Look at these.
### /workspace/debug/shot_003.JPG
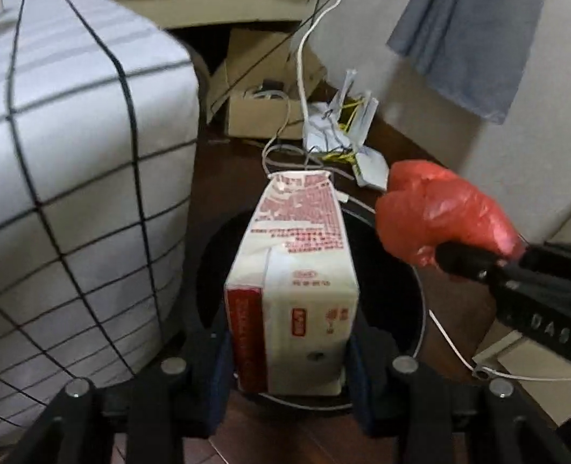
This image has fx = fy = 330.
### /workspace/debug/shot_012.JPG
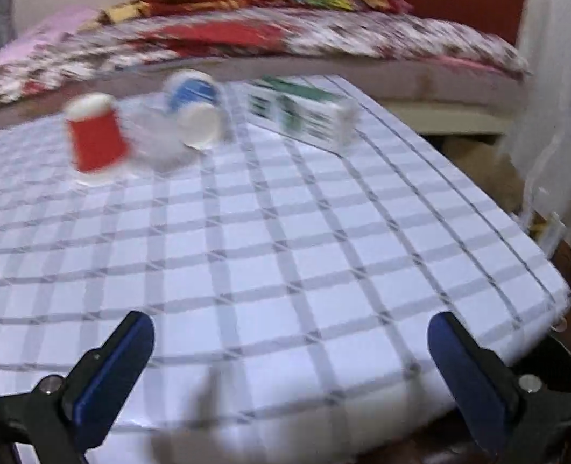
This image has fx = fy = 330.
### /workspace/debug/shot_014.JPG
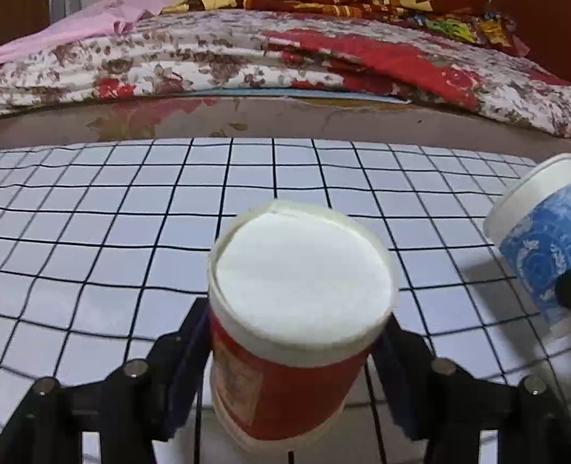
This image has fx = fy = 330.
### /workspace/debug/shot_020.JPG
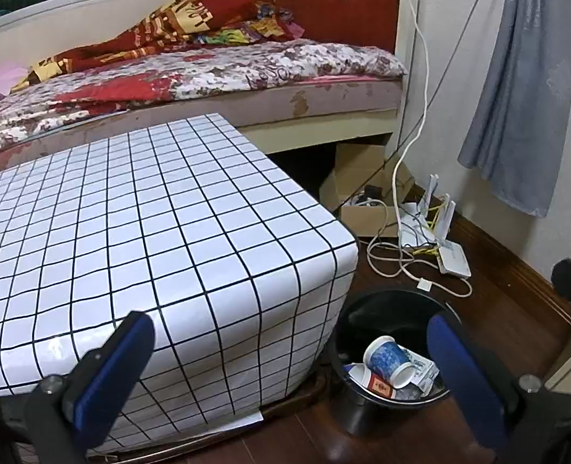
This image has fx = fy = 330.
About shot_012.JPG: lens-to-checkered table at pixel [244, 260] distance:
22.9 cm
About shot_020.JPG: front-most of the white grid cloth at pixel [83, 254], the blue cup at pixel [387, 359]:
the white grid cloth
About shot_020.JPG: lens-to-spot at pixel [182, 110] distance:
74.1 cm
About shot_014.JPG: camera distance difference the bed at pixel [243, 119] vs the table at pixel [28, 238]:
18.3 cm
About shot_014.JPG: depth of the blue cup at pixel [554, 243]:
12.7 cm
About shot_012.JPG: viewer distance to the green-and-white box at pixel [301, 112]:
33.7 cm
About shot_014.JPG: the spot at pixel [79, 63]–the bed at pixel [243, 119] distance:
25.5 cm
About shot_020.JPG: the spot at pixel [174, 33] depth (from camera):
133.6 cm
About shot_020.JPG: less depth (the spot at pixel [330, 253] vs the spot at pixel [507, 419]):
the spot at pixel [507, 419]
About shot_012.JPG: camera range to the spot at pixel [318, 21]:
65.3 cm
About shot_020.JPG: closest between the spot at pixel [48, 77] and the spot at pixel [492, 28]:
the spot at pixel [492, 28]
